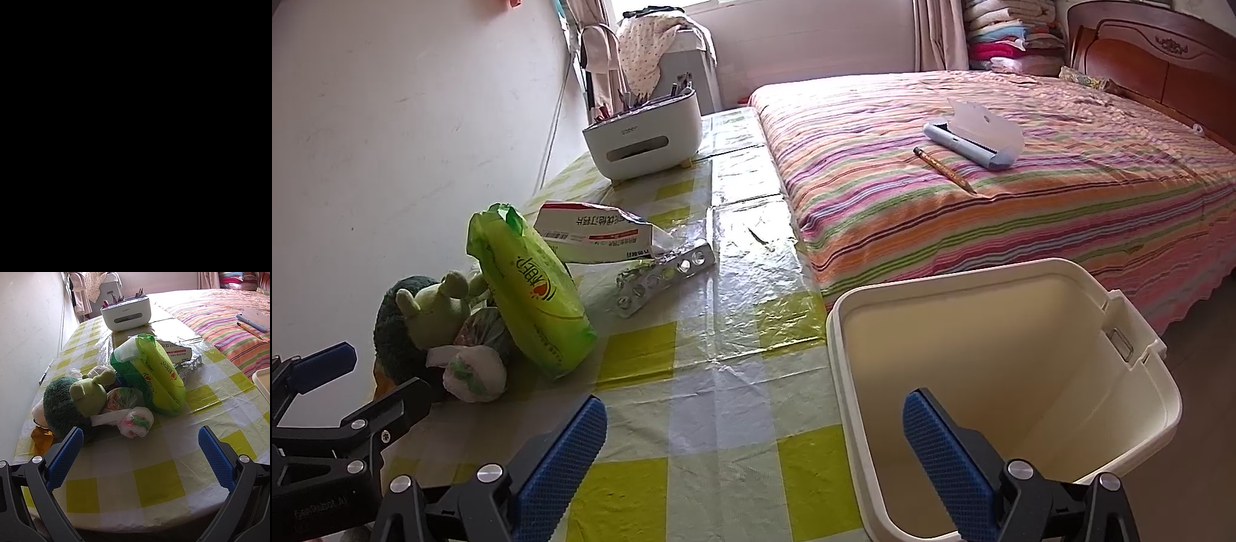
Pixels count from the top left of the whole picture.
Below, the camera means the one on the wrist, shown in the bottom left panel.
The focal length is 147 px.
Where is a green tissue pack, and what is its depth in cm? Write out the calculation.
Location: (156, 378)
Edge pixels: (125, 341), (178, 412)
Size in pixels = √((178 - 125)² + (412 - 341)²) = 89 px
Real size ≈ 13.2 cm
Depth = focal length · real size / size in pixels = 147 · 13.2 / 89 = 21.8 cm
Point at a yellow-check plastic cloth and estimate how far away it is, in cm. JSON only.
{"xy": [158, 475], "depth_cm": 16.7}
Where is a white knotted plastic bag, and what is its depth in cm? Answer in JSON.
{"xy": [137, 424], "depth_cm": 17.7}
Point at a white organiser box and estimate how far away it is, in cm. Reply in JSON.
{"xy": [126, 312], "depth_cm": 50.9}
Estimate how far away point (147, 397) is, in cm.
23.6
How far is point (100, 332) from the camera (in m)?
0.657
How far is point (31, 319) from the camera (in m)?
0.633
